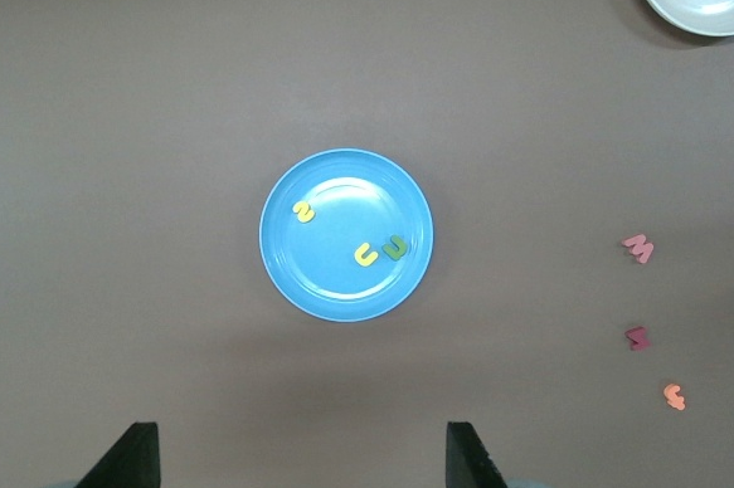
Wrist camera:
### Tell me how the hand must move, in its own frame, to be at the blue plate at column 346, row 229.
2.3 cm to the right, then 4.8 cm up, then 41.4 cm forward

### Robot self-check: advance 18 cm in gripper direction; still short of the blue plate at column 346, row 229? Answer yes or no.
Yes

